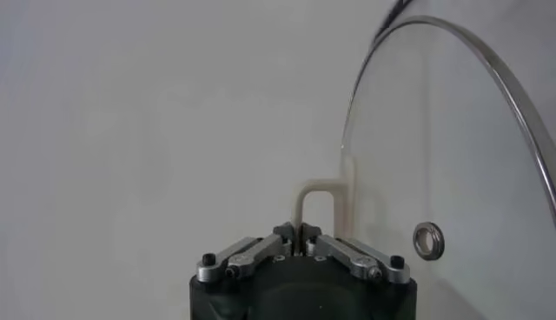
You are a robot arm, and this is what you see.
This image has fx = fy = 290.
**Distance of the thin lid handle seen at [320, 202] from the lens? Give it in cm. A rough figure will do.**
48 centimetres

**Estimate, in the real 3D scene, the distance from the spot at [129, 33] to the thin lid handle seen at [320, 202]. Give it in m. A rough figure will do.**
0.43 metres

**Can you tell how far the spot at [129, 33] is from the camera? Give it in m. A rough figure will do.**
0.48 metres

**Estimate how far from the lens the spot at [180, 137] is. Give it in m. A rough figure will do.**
0.49 metres

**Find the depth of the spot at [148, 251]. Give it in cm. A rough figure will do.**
50 centimetres

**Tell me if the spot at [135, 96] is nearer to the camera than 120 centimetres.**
Yes

